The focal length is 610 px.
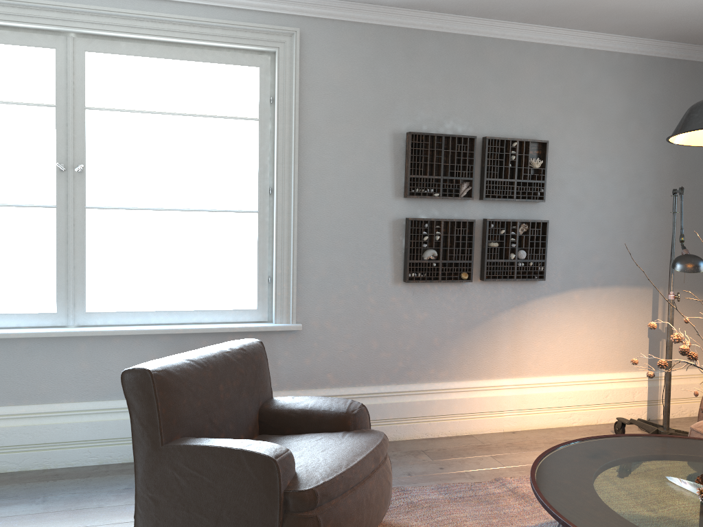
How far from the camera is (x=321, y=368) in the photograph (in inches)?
151

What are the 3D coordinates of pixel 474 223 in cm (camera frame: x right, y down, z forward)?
(81, -24, 398)

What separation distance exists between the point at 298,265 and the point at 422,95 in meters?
1.36

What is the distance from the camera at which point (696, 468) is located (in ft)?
7.39

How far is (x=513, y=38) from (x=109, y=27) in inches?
99.6

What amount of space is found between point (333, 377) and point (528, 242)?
1.59 m

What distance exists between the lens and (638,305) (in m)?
4.46

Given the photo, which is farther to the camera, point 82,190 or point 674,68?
point 674,68

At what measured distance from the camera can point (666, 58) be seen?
443cm

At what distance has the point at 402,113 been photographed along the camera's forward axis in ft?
12.8

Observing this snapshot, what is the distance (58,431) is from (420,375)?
2187mm

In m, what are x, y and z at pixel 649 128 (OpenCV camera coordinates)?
(2.16, -0.95, 4.41)

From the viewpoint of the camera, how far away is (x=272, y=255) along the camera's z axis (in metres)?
3.76

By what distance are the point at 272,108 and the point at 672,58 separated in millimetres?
2964

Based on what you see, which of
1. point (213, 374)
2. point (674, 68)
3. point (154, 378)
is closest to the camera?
point (154, 378)

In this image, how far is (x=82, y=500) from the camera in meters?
2.99

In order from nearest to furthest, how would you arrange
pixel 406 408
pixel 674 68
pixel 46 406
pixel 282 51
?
pixel 46 406 < pixel 282 51 < pixel 406 408 < pixel 674 68

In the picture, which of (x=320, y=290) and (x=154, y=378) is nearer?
(x=154, y=378)

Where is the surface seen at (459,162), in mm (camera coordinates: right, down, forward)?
(705, -630, 3967)

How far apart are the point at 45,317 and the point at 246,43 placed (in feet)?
6.39

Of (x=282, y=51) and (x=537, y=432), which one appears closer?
(x=282, y=51)

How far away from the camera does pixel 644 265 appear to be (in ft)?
14.6

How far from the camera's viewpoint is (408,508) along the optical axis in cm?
292
